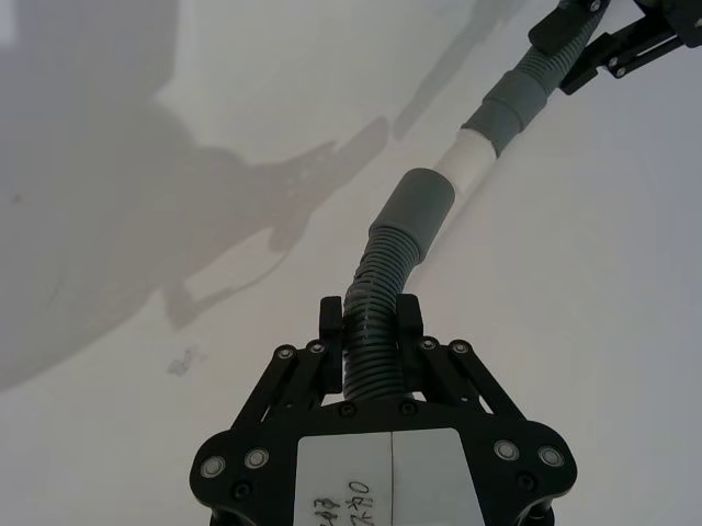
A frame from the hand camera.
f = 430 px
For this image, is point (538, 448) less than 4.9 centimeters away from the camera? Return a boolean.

False

